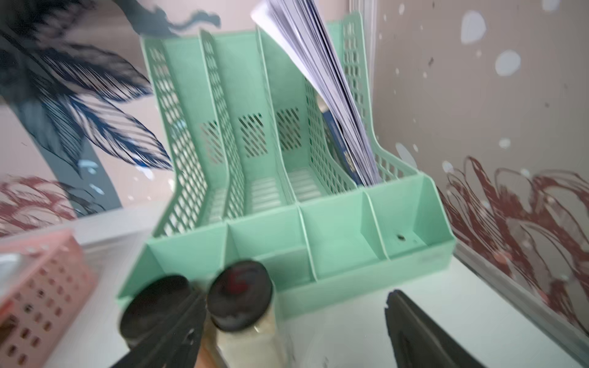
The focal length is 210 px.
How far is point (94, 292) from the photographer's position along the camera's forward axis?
26.7 centimetres

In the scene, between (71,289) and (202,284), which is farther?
(71,289)

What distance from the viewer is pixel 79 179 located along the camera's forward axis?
1.443 feet

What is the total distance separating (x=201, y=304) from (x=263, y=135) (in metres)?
0.393

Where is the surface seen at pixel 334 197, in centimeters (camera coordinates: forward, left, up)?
(24.5, -4.7, -1.7)

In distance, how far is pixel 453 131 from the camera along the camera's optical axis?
30.8cm

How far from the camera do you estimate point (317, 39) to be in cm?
20.9

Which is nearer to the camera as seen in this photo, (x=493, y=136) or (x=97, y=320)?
(x=97, y=320)

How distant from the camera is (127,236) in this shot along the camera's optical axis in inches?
14.10

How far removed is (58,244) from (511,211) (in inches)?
21.33

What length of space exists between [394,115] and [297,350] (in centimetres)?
40.3

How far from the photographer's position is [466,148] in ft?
0.971

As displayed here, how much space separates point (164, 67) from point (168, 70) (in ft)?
0.046

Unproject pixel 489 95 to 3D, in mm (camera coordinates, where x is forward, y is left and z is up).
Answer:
(255, -240, 100)

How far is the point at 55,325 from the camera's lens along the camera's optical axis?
21.4cm

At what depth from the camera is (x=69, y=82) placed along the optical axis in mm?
382

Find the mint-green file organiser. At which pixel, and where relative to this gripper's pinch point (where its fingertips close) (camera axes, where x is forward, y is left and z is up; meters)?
(335, 242), offset (0.182, -0.054, -0.025)

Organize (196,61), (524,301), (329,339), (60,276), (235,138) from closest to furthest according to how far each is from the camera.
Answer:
(329,339) → (60,276) → (524,301) → (196,61) → (235,138)
